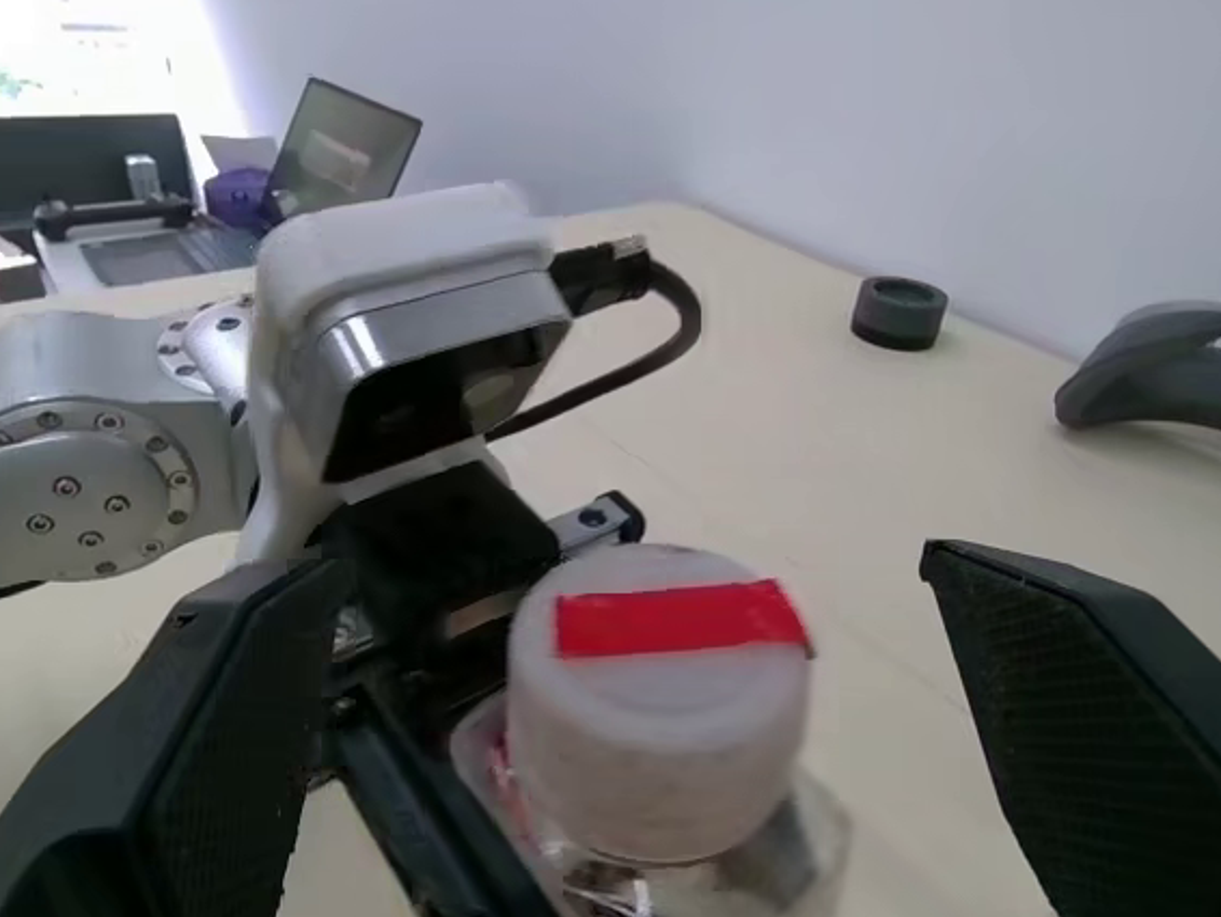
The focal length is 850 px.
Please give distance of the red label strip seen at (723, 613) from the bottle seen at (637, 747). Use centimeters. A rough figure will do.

2 centimeters

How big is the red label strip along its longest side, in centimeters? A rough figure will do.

3 centimeters

